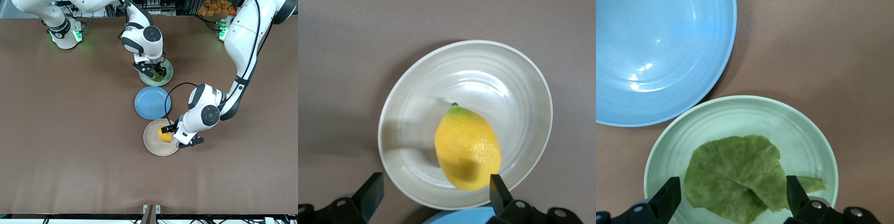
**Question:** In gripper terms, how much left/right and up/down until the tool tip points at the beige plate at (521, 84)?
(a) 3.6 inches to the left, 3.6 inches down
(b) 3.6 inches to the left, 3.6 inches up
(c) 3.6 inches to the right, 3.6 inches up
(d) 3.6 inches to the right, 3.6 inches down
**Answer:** c

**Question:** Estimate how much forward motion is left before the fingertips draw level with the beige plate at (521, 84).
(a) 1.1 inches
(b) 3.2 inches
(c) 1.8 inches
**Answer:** c

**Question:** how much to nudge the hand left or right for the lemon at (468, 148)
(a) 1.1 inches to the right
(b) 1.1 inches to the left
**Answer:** a

